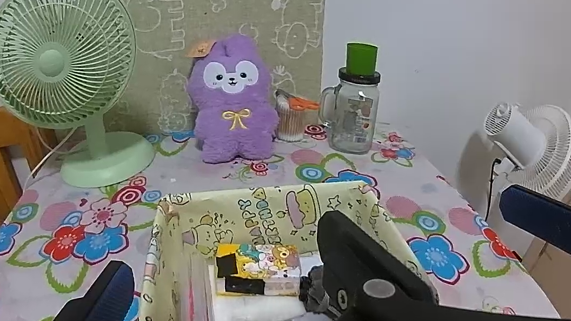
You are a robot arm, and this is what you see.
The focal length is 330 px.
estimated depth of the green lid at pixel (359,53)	49 centimetres
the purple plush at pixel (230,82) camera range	52 centimetres
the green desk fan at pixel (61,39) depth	33 centimetres
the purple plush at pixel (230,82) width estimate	12 centimetres
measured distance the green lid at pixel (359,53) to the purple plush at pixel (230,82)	22 centimetres
